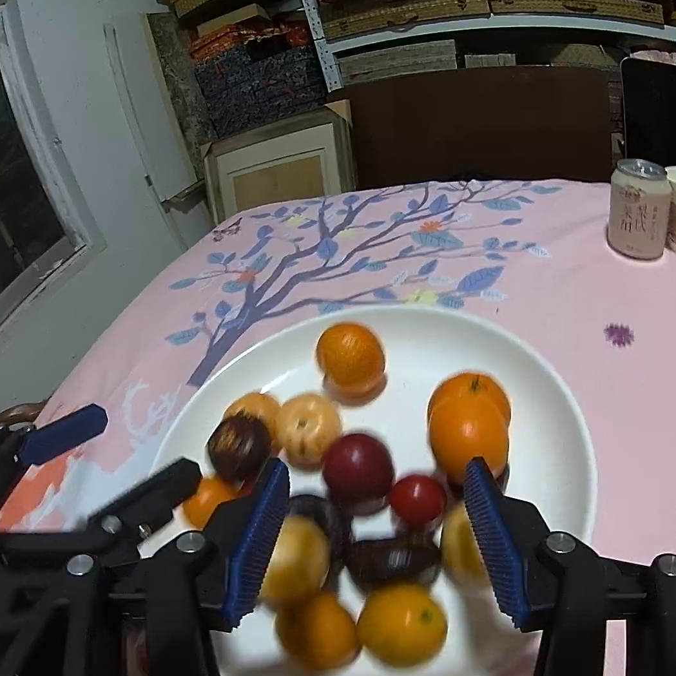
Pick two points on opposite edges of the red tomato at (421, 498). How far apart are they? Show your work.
Actual size ≈ 2.5 cm
Opposite edges: (398, 517), (440, 484)
Apparent size = √((440 - 398)² + (517 - 484)²) = 53 px
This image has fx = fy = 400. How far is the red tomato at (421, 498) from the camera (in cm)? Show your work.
Depth = focal length · actual size / apparent size = 400 · 2.5 / 53 = 18.9 cm
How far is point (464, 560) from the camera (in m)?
0.15
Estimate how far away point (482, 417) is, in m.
0.19
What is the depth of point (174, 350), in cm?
37.7
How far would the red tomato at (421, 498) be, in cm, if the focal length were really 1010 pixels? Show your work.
Depth = focal length · actual size / apparent size = 1010 · 2.5 / 53 = 47.6 cm
